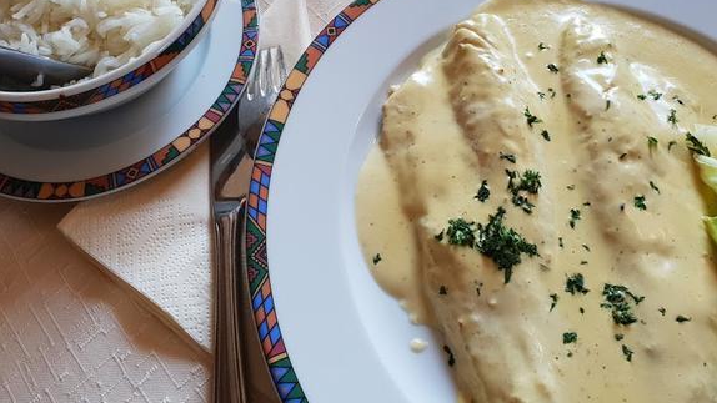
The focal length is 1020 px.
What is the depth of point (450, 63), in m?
0.456
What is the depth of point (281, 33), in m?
0.486
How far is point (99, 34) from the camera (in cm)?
43.5
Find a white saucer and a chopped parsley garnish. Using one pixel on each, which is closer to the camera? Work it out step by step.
White saucer: at (105, 131), depth ≈ 44.4 cm
Chopped parsley garnish: at (490, 241), depth ≈ 40.2 cm
Compare the depths: 40.2 < 44.4
Closer to the camera: chopped parsley garnish
